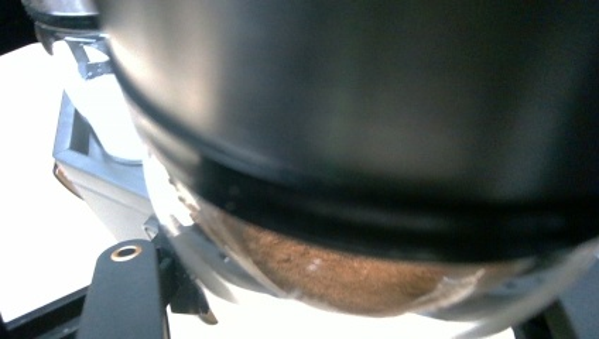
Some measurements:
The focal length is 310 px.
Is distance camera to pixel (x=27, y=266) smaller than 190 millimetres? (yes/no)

no

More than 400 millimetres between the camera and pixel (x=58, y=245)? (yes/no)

no

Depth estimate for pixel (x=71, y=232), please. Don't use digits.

three hundred nine millimetres

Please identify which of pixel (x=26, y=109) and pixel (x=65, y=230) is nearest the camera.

pixel (x=65, y=230)

